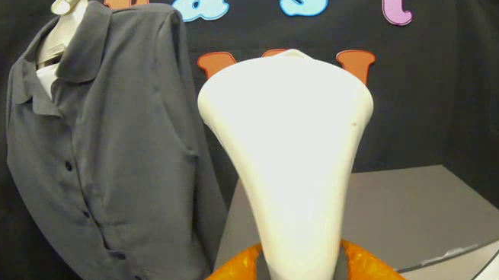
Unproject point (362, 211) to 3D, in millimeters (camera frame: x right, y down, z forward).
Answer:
(211, 158, 422)

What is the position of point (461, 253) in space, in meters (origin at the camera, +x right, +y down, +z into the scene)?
(0.330, 0.221, 0.253)

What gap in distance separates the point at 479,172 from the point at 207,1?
4.980 ft

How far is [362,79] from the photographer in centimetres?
95.3

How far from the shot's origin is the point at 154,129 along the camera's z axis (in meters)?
0.324

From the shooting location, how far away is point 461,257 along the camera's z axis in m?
0.246

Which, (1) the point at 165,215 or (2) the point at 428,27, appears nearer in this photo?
(1) the point at 165,215

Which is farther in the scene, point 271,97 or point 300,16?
point 300,16

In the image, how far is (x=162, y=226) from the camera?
35.1 cm

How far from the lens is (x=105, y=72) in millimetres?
303

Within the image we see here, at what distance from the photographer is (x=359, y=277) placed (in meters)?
0.086

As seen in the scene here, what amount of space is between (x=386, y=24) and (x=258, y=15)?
562 mm

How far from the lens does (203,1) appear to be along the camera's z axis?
84.0 cm

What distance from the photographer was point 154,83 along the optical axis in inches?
12.32

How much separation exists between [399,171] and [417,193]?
0.354 ft

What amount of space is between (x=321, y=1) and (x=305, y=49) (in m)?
0.255

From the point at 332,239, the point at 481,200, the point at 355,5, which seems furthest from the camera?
the point at 355,5
